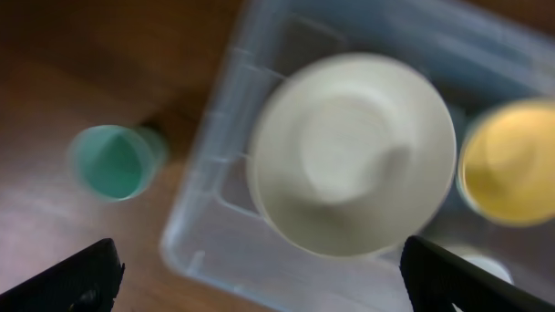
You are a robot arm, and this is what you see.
Euclidean distance to the green cup from fingertips: 28 centimetres
gripper advance to level with the yellow bowl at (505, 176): 21 centimetres
the yellow bowl left/right of gripper: right
